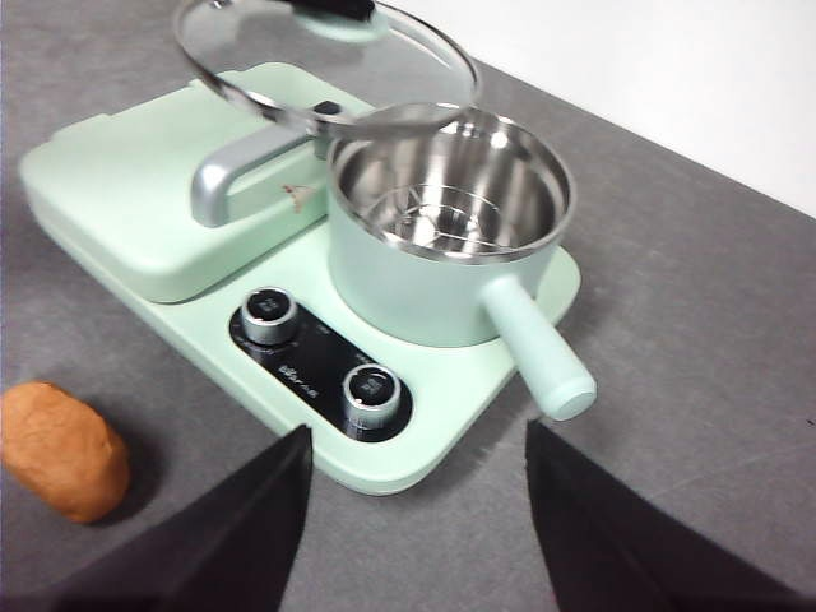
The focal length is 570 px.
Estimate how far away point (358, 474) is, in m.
0.315
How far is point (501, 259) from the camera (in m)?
0.322
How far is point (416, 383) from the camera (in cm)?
35.7
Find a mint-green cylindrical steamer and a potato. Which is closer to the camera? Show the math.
Mint-green cylindrical steamer: pixel (449, 219), depth ~ 41.4 cm
Potato: pixel (64, 451), depth ~ 30.8 cm
Depths: 30.8 < 41.4
Closer: potato
